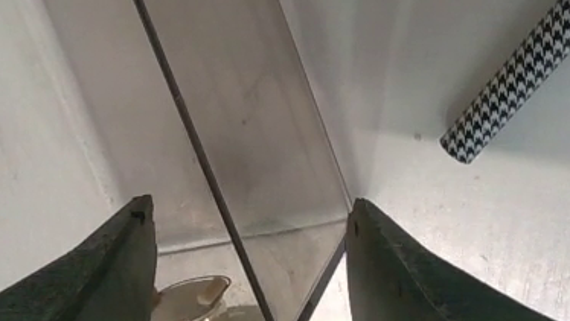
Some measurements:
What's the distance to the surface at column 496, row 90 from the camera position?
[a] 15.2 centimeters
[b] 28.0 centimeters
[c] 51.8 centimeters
[a] 15.2 centimeters
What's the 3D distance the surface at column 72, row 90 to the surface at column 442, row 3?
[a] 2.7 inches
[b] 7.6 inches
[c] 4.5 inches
[c] 4.5 inches
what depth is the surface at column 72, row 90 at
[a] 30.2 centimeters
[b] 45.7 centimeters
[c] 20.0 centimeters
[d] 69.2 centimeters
[c] 20.0 centimeters
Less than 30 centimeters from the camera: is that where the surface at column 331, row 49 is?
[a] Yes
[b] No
[a] Yes
